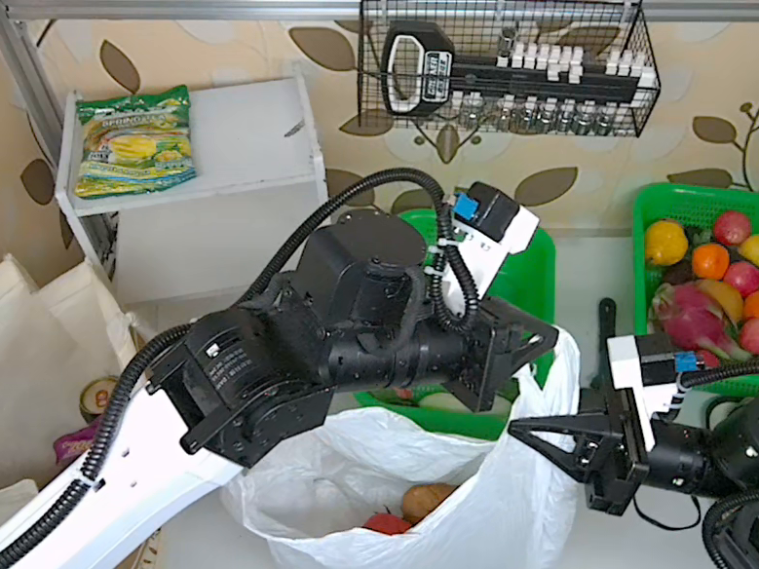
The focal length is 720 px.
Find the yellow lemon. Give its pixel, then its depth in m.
(666, 242), 1.096 m
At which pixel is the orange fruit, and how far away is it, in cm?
(710, 260), 110.6 cm
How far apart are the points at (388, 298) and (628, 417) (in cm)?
27.5
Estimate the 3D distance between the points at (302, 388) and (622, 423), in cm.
29.2
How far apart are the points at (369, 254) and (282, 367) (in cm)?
8.7
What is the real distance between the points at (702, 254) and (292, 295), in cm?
87.4
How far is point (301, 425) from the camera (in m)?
0.425
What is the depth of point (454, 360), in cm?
48.4
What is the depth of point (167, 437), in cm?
39.4
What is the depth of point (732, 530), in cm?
55.9
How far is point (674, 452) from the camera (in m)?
0.579
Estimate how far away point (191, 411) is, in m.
0.399
